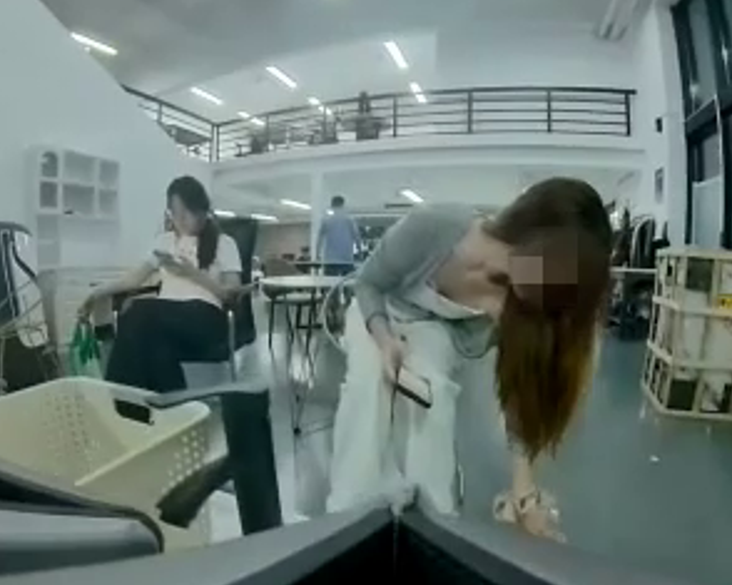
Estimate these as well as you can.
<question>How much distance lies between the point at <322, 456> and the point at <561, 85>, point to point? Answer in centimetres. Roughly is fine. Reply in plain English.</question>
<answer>631 centimeters or so.</answer>
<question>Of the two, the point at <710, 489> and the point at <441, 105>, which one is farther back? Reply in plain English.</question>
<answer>The point at <441, 105>, I'd say.</answer>
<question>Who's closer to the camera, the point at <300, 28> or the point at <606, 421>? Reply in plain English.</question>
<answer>Going with the point at <606, 421>.</answer>
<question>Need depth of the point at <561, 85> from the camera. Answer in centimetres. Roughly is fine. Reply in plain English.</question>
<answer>It's roughly 514 centimeters from the lens.</answer>
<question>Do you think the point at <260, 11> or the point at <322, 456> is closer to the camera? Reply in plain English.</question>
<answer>The point at <322, 456> is closer to the camera.</answer>
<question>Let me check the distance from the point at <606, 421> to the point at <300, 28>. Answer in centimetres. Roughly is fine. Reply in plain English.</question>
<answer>707 centimeters or so.</answer>
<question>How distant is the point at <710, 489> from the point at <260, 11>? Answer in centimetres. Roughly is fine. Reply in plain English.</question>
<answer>About 770 centimeters, straight-line.</answer>
